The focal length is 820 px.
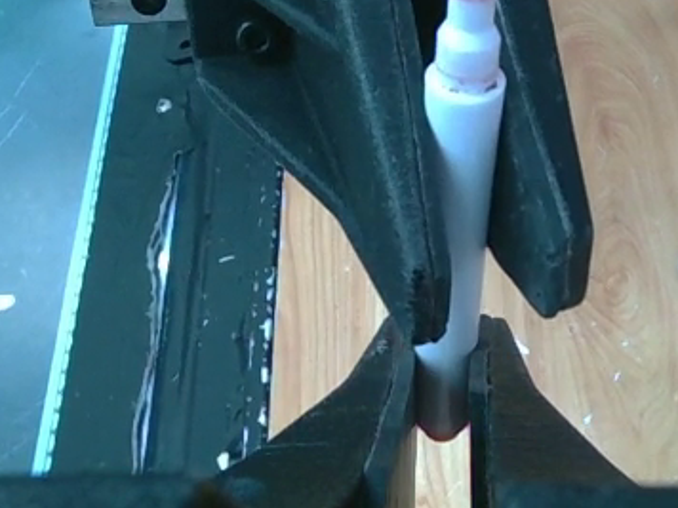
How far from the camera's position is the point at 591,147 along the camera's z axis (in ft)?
1.208

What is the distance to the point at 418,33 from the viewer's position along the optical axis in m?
0.103

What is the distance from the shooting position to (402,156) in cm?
9.3

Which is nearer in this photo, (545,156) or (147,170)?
(545,156)

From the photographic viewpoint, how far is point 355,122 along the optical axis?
0.349 feet

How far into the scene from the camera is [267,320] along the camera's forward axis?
0.412 m

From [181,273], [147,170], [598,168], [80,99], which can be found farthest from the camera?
[80,99]

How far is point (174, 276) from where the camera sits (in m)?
0.448

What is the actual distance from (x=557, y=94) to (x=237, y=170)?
1.245 feet

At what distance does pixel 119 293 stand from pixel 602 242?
0.256 m

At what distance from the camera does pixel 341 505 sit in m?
0.071

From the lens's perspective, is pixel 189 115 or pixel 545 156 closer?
pixel 545 156

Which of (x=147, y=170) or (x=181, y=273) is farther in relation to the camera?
(x=147, y=170)

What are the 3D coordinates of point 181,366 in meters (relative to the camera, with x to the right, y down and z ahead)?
(-0.074, 0.055, 0.422)

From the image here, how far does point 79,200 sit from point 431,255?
0.442m

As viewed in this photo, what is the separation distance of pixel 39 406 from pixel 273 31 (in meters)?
0.358

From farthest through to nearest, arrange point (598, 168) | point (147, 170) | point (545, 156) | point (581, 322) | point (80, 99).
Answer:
1. point (80, 99)
2. point (147, 170)
3. point (598, 168)
4. point (581, 322)
5. point (545, 156)

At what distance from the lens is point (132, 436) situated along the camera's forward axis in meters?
0.416

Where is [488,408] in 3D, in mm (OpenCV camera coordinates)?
(18, 19, 98)

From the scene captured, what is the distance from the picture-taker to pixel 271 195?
44.4 centimetres

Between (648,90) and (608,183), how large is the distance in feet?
0.172

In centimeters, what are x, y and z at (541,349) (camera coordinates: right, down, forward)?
(8.6, 4.1, 34.0)

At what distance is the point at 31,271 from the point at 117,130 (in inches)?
3.72
